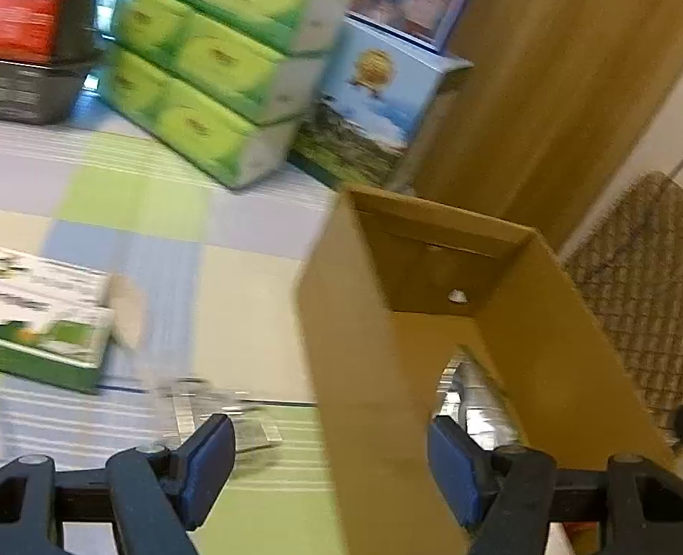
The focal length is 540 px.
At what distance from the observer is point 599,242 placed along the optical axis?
0.883 metres

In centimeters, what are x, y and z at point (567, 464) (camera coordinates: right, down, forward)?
(19.8, 16.1, 41.9)

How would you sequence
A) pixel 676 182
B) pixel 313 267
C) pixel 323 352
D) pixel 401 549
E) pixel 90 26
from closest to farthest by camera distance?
pixel 401 549 → pixel 323 352 → pixel 313 267 → pixel 90 26 → pixel 676 182

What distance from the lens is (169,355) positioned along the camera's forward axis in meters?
0.397

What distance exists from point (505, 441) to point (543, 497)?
0.309m

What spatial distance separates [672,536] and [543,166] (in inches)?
36.60

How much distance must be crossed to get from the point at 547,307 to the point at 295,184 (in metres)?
0.332

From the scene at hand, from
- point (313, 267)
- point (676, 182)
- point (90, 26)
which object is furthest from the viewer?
point (676, 182)

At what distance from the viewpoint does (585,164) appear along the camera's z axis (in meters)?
0.922

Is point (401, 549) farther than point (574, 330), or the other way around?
point (574, 330)

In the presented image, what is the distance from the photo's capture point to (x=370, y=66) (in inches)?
22.47

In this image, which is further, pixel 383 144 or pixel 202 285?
pixel 383 144

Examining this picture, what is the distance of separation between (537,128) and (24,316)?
2.631 feet

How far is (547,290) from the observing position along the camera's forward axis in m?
0.478

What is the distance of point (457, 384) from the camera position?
0.405 metres

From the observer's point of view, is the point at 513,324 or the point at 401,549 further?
the point at 513,324

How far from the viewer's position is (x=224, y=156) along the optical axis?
1.837 ft

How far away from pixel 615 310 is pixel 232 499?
0.751m

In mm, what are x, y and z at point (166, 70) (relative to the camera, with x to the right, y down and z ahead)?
(-197, -236, 553)

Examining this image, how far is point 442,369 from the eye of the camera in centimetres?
50.5

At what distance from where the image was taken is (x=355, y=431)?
342 mm

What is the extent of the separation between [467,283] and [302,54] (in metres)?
0.287

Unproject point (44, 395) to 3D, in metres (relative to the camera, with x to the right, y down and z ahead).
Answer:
(-0.208, 0.082, 0.328)
